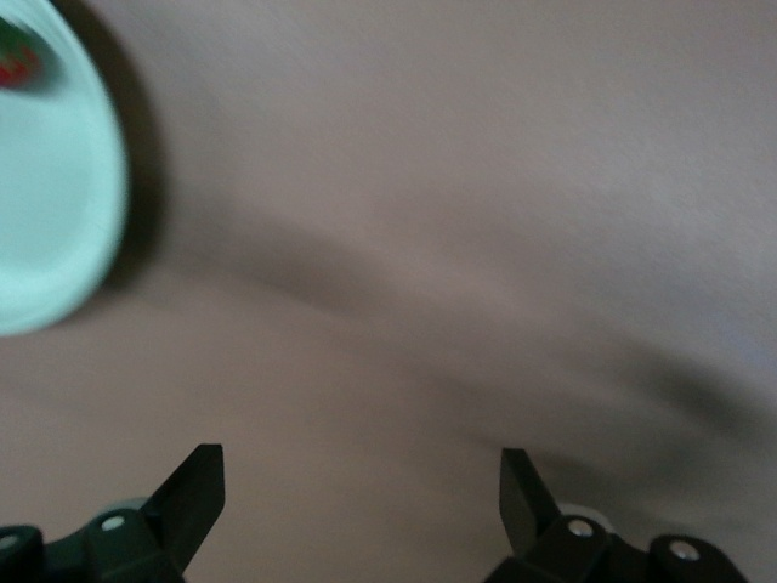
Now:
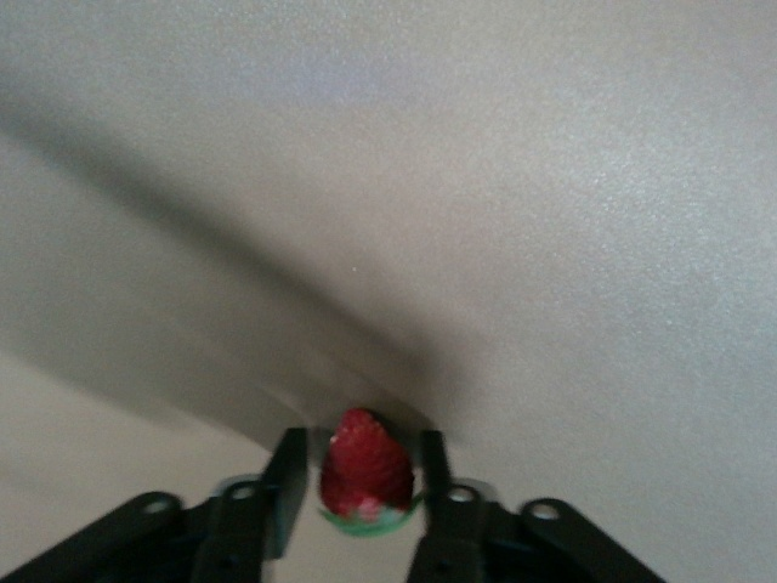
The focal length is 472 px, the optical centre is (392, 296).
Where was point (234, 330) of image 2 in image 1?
[450, 405]
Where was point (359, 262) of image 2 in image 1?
[508, 361]
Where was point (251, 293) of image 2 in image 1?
[457, 386]
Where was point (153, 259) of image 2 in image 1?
[407, 380]
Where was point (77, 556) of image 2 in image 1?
on the gripper
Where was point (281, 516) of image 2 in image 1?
on the gripper
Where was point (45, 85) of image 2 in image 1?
[355, 317]
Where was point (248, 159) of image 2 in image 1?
[450, 328]
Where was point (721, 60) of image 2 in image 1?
[654, 245]
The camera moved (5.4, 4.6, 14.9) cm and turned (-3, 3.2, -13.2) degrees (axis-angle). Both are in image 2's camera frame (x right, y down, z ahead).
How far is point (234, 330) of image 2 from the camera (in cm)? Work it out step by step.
Match in image 1: (450, 405)
Lens distortion: small
With the camera's turn undone = (450, 405) rotated by (3, -3.2, 13.2) degrees = (400, 386)
Parallax in x = 400 - 234 = 166 px
Pixels from centre = 400 - 392 = 8 px
Depth = (focal length * move right - pixels from centre * move ahead) / parallax = (472 * 5.4 - 8 * 14.9) / 166 = (2548.8 - 119.2) / 166 = 2429.6 / 166 = 14.6 cm
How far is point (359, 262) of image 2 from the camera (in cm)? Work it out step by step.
Match in image 1: (508, 361)
Lens distortion: small
With the camera's turn undone = (508, 361) rotated by (3, -3.2, 13.2) degrees = (465, 357)
Parallax in x = 465 - 359 = 106 px
Pixels from centre = 465 - 392 = 73 px
Depth = (focal length * move right - pixels from centre * move ahead) / parallax = (472 * 5.4 - 73 * 14.9) / 106 = (2548.8 - 1087.7) / 106 = 1461.1 / 106 = 13.8 cm
